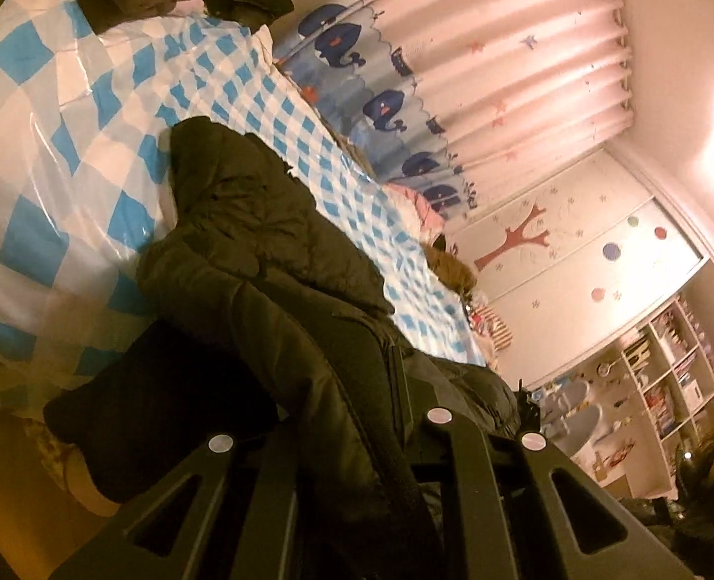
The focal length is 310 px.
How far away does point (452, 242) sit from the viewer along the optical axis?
225.5 centimetres

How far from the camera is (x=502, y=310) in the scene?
195.8 centimetres

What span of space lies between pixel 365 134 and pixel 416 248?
25.18 inches

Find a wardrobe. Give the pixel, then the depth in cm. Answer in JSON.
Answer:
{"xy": [574, 251], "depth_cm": 178.5}

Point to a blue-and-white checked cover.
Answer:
(74,127)

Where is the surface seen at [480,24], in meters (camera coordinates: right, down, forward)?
(0.576, -1.270, 0.976)

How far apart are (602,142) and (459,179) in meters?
1.520

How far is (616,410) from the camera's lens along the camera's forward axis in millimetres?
1609

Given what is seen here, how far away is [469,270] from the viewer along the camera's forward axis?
1.979 metres

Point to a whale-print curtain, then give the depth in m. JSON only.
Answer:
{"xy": [474, 52], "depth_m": 1.108}

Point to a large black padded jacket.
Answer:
(254, 231)

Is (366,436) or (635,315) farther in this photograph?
(635,315)

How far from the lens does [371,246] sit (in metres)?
1.076

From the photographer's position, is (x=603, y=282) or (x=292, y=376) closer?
(x=292, y=376)

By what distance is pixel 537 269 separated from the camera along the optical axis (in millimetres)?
1904

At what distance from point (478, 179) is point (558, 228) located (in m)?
0.735

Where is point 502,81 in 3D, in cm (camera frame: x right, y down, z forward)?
(77.0, -111.5, 124.1)

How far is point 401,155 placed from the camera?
1.571 m

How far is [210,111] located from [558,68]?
185.9 cm

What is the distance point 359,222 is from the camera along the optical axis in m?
1.109

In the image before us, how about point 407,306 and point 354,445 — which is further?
point 407,306
